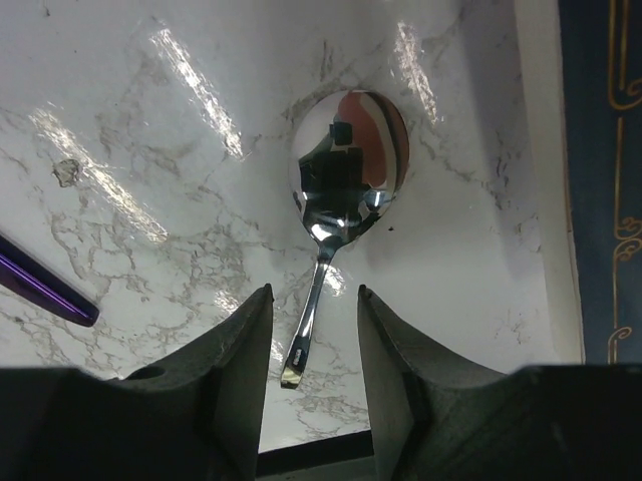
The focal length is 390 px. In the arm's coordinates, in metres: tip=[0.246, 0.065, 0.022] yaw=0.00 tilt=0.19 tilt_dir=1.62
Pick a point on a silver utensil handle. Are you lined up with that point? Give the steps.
Silver utensil handle: pixel (295, 363)
Spot straight below the gripper: (314, 270)
Gap right in the image ≈ -0.010 m
Gap up in the image ≈ -0.064 m
Image right, in the arm's axes = (cos(yaw), sin(yaw)) = (cos(0.00), sin(0.00)) = (1.000, 0.000)
Image up, in the arm's axes = (-sin(yaw), cos(yaw)) = (0.000, 1.000)
Move = gap right * image right + gap up * image up = -0.010 * (1.000, 0.000) + (-0.064) * (0.000, 1.000) = (-0.010, -0.064) m
Target = tip + move = (0.246, 0.065) + (-0.010, -0.064) = (0.236, 0.001) m
Distance to move = sqrt((-0.010)^2 + (-0.064)^2) = 0.065 m
Lined up (within 0.02 m)? 0.065 >= 0.02, so no
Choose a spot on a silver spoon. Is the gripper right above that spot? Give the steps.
Silver spoon: pixel (351, 147)
Spot straight below the gripper: (314, 270)
Gap right in the image ≈ 0.012 m
Gap up in the image ≈ 0.060 m
Image right, in the arm's axes = (cos(yaw), sin(yaw)) = (cos(0.00), sin(0.00)) = (1.000, 0.000)
Image up, in the arm's axes = (-sin(yaw), cos(yaw)) = (0.000, 1.000)
Move = gap right * image right + gap up * image up = 0.012 * (1.000, 0.000) + 0.060 * (0.000, 1.000) = (0.012, 0.060) m
Target = tip + move = (0.246, 0.065) + (0.012, 0.060) = (0.258, 0.125) m
Distance to move = sqrt(0.012^2 + 0.060^2) = 0.061 m
Lined up (within 0.02 m)? 0.061 >= 0.02, so no
